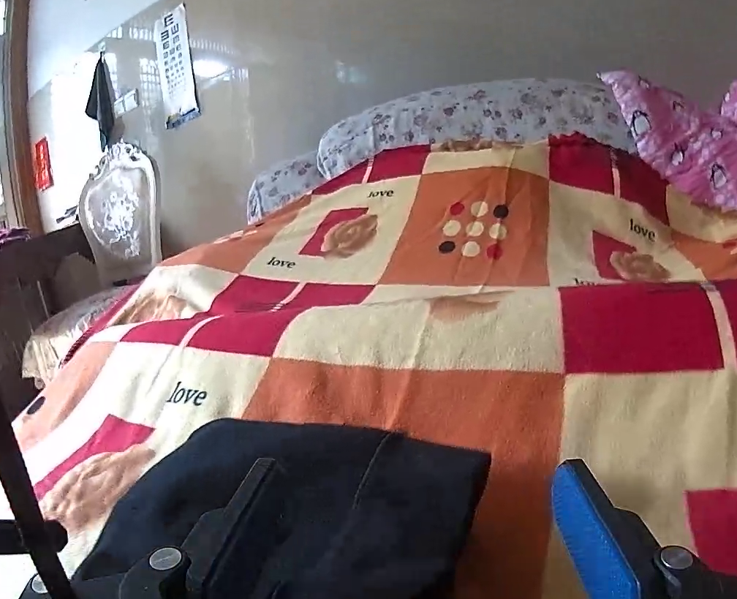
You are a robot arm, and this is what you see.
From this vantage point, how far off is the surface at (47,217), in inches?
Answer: 81.6 in.
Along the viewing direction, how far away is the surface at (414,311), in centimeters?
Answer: 38.7 cm.
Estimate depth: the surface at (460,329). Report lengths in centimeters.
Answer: 35.2 cm.
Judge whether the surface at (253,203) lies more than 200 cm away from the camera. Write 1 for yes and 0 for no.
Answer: 0
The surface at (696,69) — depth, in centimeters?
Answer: 96.5 cm.
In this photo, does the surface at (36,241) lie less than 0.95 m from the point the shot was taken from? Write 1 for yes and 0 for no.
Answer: 0
